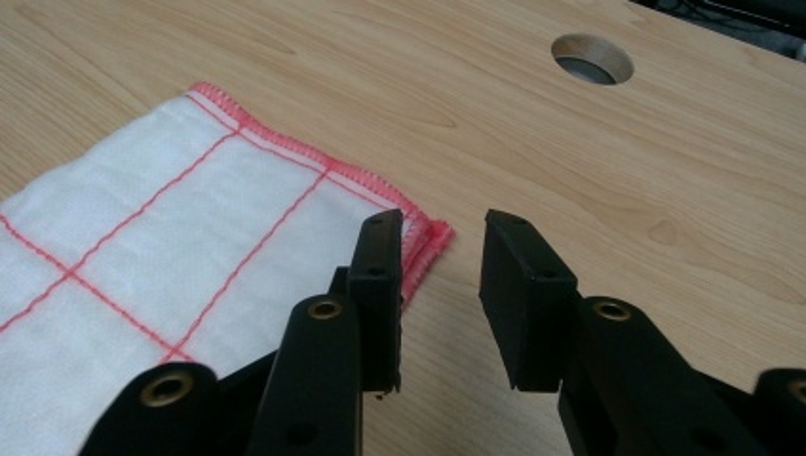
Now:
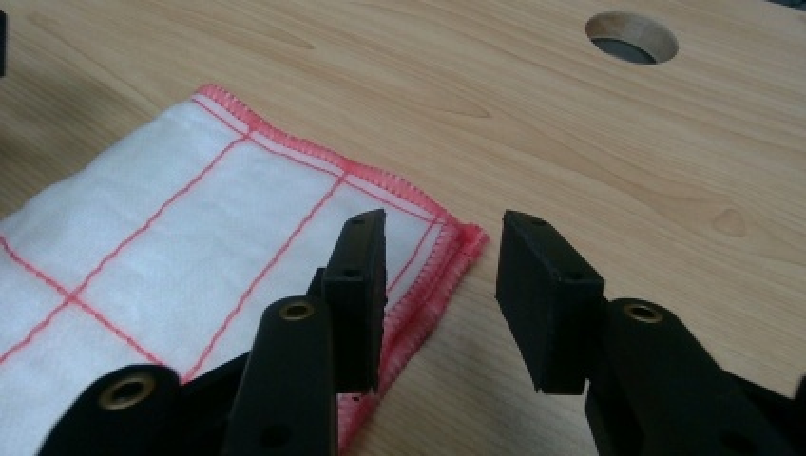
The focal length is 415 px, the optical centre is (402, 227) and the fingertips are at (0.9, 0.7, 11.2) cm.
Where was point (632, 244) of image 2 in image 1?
[575, 248]
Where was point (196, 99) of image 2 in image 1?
[190, 95]
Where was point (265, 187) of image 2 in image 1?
[252, 179]
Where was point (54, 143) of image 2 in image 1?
[40, 133]
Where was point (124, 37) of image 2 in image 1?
[113, 33]
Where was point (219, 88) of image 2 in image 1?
[212, 86]
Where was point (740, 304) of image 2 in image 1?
[665, 305]
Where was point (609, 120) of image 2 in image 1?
[565, 135]
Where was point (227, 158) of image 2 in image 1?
[217, 151]
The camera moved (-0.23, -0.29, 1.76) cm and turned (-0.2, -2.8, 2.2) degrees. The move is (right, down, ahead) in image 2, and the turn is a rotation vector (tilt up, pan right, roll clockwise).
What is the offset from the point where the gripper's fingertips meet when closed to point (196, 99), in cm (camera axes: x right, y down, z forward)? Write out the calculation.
In image 1: (190, 95)
Lens distortion: small
Corrected for the turn = (190, 95) rotated by (0.2, 2.8, -2.2) degrees = (210, 104)
Shift in x = 210 - 196 = 14 px
Pixels from centre = 210 - 402 = -192 px
Depth = (focal length × move right - pixels from centre × move ahead) / shift = (415 × (-0.23) - (-192) × 1.76) / 14 = (-95.45 - (-337.92)) / 14 = 242.47 / 14 = 17.3 cm
Right of the camera = (x - centre x) × depth / focal length = (196 - 402) × 17.3 / 415 = -8.6 cm
Down from the camera = (y - centre y) × depth / focal length = (99 - 227) × 17.3 / 415 = -5.3 cm
From the fingertips = (right, down, depth) - fingertips = (-8.6, -5.3, 17.3) - (0.9, 0.7, 11.2) = (-9.5, -6.0, 6.1) cm
Would the fingertips close on that exact spot? no
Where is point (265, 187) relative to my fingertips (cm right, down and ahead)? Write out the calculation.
In image 1: (252, 179)
Lens distortion: small
Corrected for the turn = (252, 179) rotated by (0.2, 2.8, -2.2) degrees = (273, 184)
Shift in x = 273 - 265 = 8 px, too small to triangulate
Depth ≈ 15.8 cm
Right of the camera = (x - centre x) × depth / focal length = (265 - 402) × 15.8 / 415 = -5.2 cm
Down from the camera = (y - centre y) × depth / focal length = (187 - 227) × 15.8 / 415 = -1.5 cm
From the fingertips = (right, down, depth) - fingertips = (-5.2, -1.5, 15.8) - (0.9, 0.7, 11.2) = (-6.1, -2.2, 4.6) cm
Would the fingertips close on that exact spot? no
